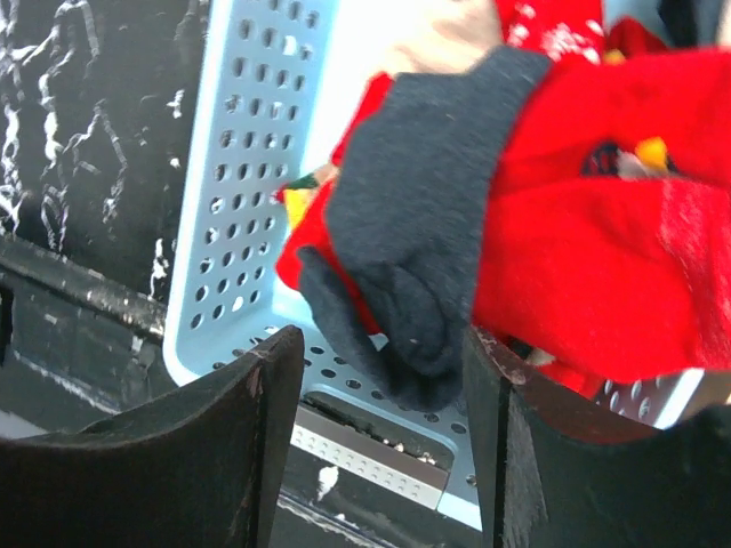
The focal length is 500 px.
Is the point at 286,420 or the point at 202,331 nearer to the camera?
the point at 286,420

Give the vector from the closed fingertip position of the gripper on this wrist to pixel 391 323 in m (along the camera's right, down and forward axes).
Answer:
(0.006, 0.000, 0.044)

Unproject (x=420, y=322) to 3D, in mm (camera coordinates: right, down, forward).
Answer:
(20, 18, 178)

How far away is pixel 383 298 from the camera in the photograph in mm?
199

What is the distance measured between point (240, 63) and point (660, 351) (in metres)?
0.194

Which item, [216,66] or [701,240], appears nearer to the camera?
[701,240]

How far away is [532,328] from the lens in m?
0.170

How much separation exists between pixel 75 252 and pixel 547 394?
1.195 ft

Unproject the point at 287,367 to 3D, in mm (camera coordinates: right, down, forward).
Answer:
(-19, 23, 125)

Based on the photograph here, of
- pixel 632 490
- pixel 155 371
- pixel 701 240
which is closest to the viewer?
pixel 632 490

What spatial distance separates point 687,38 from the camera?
0.170m

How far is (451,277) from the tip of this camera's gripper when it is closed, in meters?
0.035

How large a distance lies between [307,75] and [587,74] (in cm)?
15.4

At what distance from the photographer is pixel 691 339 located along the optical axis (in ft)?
0.474

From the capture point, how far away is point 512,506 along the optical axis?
0.079 meters

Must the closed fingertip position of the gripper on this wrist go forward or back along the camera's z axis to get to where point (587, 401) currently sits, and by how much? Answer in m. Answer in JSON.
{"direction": "back", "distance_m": 0.065}

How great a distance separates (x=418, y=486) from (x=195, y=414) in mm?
154

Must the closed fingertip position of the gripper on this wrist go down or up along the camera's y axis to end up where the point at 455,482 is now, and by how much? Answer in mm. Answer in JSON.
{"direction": "down", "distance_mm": 72}

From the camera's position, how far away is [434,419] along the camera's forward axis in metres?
0.249

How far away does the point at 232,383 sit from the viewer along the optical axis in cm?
9.8

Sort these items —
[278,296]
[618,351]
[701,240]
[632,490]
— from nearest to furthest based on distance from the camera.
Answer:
[632,490], [701,240], [618,351], [278,296]

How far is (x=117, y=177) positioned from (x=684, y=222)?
0.327 metres

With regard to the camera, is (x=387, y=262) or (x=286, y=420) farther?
(x=387, y=262)

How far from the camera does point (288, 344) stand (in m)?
0.127

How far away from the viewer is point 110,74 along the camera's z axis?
0.316 metres

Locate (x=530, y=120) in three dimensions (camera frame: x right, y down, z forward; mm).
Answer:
(50, -47, 147)

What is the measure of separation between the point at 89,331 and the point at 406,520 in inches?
10.40
